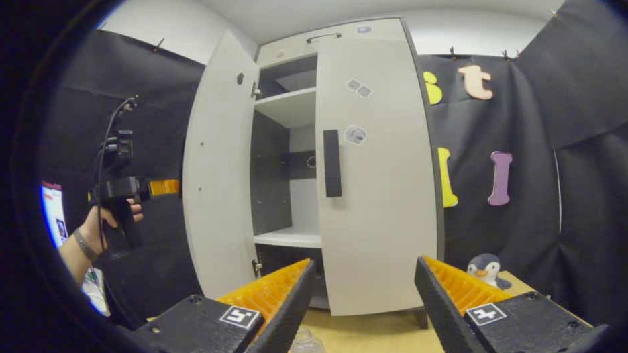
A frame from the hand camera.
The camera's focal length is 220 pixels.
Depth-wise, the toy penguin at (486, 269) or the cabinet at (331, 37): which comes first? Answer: The toy penguin sits closer.
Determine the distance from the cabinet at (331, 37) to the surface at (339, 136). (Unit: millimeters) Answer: Somewhere around 410 millimeters.
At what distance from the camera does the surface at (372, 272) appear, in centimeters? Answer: About 42.1 centimeters from the camera.
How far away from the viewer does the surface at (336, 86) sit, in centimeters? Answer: It's 47.5 centimeters away.
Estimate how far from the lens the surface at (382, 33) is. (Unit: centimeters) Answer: Close to 49.7 centimeters.
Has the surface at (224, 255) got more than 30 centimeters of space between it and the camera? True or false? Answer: True
